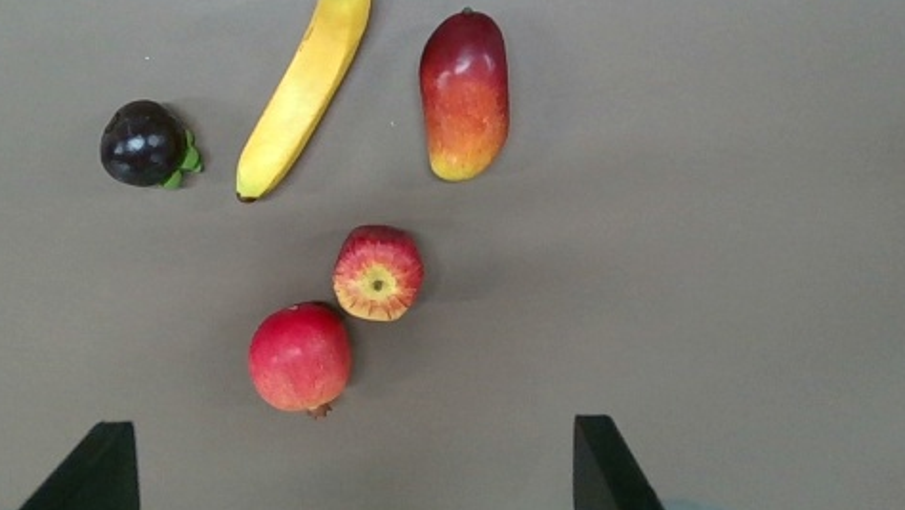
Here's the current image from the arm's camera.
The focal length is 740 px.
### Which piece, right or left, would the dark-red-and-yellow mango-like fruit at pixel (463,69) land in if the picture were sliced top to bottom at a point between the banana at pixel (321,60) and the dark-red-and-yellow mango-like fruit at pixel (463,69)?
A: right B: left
A

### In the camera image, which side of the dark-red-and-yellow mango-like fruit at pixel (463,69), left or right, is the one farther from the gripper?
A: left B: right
B

